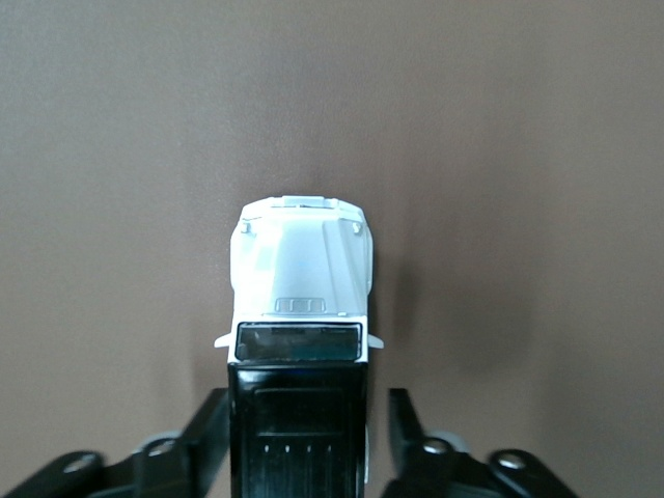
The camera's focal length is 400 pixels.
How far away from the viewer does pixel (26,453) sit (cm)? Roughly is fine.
Approximately 17 cm
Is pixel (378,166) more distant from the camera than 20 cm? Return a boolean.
False
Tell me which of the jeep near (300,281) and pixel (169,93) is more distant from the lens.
Pixel (169,93)
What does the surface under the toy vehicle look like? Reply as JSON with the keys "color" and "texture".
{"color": "brownish grey", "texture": "smooth"}
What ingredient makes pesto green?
Fresh basil
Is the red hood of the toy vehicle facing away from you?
The hood is white, not red.
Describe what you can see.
A toy off-road vehicle with a white hood and black roof sits on a plain brownish-grey surface between my two black gripper fingers.
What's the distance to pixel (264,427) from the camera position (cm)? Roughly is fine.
Approximately 12 cm
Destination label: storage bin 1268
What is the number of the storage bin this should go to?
It should go to storage bin 1268.
